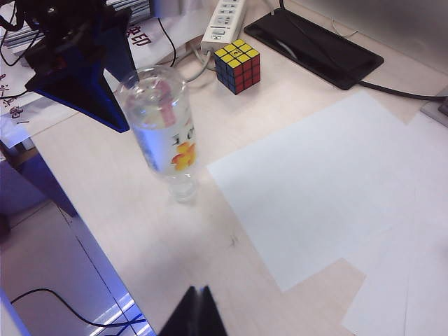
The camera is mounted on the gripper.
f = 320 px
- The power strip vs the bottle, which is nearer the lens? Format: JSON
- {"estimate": "bottle"}
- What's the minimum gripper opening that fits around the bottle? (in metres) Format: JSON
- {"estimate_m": 0.061}
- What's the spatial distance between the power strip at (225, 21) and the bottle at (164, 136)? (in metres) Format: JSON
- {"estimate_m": 0.406}
